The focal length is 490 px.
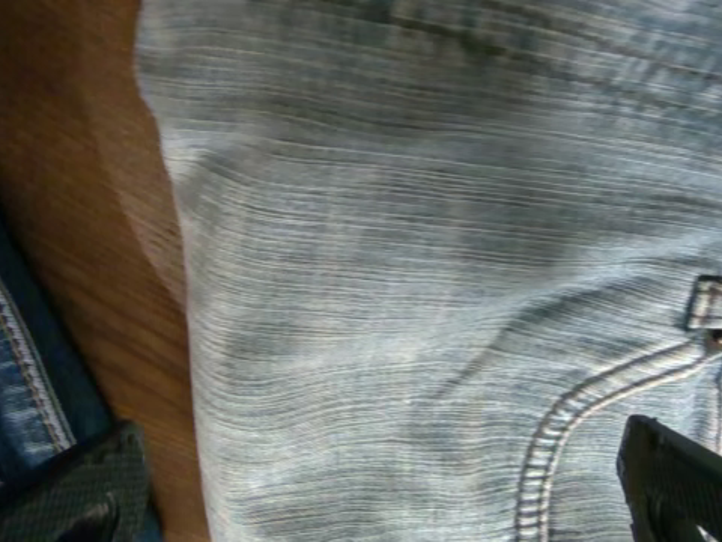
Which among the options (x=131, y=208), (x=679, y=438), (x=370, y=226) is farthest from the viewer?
(x=131, y=208)

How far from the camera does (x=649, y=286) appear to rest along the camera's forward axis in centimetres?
11.1

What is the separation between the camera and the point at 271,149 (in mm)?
94

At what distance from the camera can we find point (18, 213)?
148mm

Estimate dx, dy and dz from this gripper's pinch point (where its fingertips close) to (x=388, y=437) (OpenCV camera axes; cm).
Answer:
(0.3, 0.9, 3.1)

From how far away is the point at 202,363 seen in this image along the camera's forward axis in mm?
117

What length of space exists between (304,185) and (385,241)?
20mm

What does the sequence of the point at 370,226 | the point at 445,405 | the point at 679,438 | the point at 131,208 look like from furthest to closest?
the point at 131,208, the point at 445,405, the point at 370,226, the point at 679,438

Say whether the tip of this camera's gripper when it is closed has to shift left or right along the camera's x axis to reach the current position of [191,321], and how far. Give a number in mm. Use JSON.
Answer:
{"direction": "left", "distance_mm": 43}

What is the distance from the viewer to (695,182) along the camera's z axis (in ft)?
0.330

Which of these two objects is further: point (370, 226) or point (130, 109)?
point (130, 109)

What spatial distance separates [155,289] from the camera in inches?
6.10

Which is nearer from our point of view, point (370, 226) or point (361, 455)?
point (370, 226)

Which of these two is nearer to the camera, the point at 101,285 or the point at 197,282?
the point at 197,282

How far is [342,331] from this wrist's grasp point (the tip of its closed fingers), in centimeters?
2.7

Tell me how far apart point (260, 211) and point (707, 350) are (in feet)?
0.372

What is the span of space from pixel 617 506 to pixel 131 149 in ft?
0.565

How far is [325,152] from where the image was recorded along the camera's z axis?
0.305 ft

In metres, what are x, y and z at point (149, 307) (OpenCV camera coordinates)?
(-0.066, 0.012, 0.157)

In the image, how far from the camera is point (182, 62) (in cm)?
9.0

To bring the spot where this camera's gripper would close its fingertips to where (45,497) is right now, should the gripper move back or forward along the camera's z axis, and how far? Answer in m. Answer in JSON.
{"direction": "back", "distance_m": 0.025}

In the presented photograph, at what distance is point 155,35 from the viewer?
91 millimetres

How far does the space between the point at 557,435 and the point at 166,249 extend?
0.124 meters

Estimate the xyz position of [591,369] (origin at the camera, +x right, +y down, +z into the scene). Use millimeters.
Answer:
(58, 25, 120)

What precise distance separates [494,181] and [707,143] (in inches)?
1.80

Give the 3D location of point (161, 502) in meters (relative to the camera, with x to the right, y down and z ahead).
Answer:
(-0.074, 0.086, 0.184)

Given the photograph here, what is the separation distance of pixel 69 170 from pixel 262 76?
8.7 centimetres
